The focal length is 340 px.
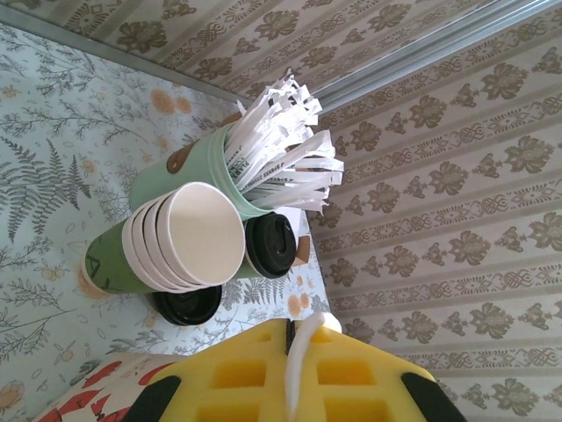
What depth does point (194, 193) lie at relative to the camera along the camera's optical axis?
0.967 feet

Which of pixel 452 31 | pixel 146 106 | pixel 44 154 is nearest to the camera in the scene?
pixel 44 154

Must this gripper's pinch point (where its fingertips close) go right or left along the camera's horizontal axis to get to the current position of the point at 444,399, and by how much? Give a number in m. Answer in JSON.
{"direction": "right", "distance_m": 0.025}

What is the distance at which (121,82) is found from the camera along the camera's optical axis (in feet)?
1.46

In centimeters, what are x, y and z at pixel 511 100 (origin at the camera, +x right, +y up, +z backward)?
(41.2, 20.1, -61.3)

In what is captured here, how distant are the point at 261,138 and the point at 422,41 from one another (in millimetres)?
531

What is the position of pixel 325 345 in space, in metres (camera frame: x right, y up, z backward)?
(0.009, -0.029, -0.075)

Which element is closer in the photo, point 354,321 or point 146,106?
point 146,106

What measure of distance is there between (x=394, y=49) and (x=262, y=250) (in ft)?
1.71

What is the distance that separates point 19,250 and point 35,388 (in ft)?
0.39

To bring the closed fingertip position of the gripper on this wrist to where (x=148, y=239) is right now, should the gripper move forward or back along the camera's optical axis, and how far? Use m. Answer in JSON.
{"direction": "forward", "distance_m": 0.172}

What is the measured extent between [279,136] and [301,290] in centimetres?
43.0

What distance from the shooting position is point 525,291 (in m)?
0.61

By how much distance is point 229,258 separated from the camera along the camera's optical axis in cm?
31.2

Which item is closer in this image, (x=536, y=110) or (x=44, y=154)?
(x=44, y=154)

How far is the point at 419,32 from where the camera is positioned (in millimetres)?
640

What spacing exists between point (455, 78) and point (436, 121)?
0.09 meters

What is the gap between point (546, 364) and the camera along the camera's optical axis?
1.973 feet

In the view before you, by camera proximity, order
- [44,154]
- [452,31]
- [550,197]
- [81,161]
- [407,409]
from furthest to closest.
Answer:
[452,31]
[550,197]
[81,161]
[44,154]
[407,409]

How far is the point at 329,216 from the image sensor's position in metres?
0.81

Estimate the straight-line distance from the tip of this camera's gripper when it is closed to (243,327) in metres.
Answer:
0.45

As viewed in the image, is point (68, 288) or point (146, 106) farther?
point (146, 106)

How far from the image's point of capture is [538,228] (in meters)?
0.60

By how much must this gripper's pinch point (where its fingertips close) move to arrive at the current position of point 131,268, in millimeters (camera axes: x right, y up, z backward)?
(-130, -14, -193)

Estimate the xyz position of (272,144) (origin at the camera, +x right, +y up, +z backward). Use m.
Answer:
(-0.010, 0.060, -0.305)

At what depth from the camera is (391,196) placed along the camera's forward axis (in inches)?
28.89
